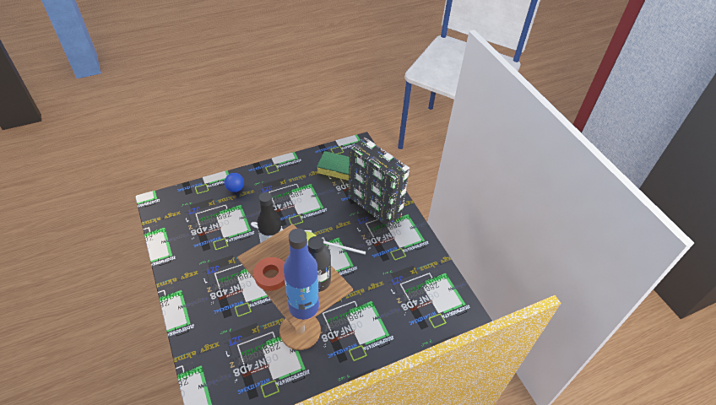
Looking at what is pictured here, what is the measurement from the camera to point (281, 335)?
127.5 centimetres

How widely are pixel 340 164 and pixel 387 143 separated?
122.2cm

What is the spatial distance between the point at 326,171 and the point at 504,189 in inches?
22.98

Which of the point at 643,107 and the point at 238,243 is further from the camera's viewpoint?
the point at 643,107

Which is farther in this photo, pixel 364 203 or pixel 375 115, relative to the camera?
pixel 375 115

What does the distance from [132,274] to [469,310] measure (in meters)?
1.521

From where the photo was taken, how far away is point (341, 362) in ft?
4.085

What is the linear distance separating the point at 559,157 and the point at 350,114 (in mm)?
1672

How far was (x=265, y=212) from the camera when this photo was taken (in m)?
1.283

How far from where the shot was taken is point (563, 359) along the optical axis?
5.561 ft

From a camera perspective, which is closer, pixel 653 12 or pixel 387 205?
pixel 387 205

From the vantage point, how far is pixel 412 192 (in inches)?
102.01

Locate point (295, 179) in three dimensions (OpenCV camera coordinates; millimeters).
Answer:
(-189, -71, 1615)

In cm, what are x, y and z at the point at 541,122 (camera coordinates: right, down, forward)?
(50.3, -21.9, 145.4)

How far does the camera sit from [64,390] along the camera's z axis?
1.918m

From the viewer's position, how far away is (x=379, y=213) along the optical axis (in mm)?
1501

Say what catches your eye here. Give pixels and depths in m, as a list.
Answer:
- box (376, 181): 1.419 m
- bottle (301, 278): 0.913 m
- ball (234, 182): 1.532 m

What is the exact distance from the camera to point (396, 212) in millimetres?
1488
